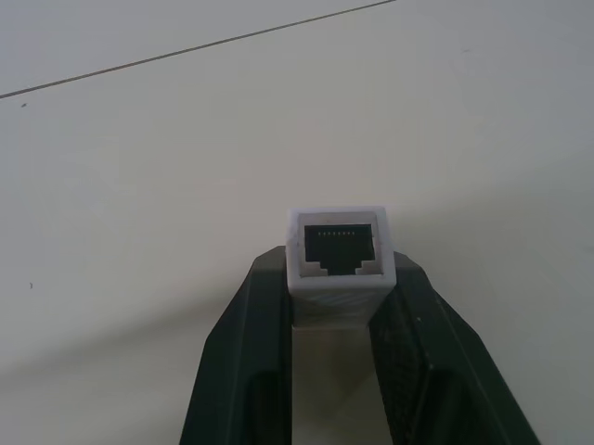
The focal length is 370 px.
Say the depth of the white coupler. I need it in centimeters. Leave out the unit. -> 7.2
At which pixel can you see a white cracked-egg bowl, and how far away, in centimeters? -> not in view
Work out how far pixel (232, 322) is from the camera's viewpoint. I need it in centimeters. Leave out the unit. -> 6.6
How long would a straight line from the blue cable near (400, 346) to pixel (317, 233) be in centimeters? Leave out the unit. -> blue cable not found
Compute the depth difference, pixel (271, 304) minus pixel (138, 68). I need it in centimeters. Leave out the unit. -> -9.2
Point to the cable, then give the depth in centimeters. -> cable not found
